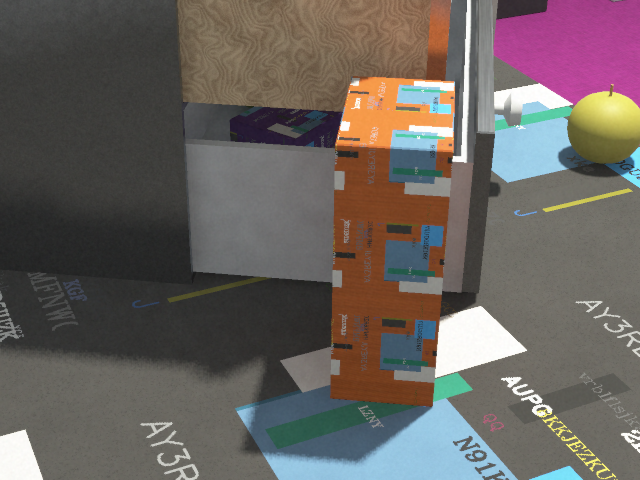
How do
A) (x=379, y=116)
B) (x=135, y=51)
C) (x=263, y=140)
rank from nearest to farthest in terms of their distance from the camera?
(x=379, y=116)
(x=135, y=51)
(x=263, y=140)

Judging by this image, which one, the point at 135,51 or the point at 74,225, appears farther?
the point at 74,225

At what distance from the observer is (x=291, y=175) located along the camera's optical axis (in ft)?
2.413

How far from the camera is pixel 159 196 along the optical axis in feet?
2.446

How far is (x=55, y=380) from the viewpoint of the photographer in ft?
2.246

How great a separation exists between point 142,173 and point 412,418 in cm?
24.6

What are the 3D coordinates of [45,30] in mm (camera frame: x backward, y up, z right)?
(-694, 133, -174)

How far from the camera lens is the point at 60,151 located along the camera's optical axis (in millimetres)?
738

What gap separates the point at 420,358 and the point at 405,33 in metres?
0.200

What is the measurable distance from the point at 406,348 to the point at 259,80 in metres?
0.198

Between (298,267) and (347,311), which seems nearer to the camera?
(347,311)

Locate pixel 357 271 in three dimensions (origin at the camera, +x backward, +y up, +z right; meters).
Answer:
(-0.622, -0.018, 0.021)

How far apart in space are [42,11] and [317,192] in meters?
0.212

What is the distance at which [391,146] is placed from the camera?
580 mm

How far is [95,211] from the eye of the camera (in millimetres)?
758

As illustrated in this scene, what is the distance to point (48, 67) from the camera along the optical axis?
0.707m

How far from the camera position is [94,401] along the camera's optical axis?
0.667m
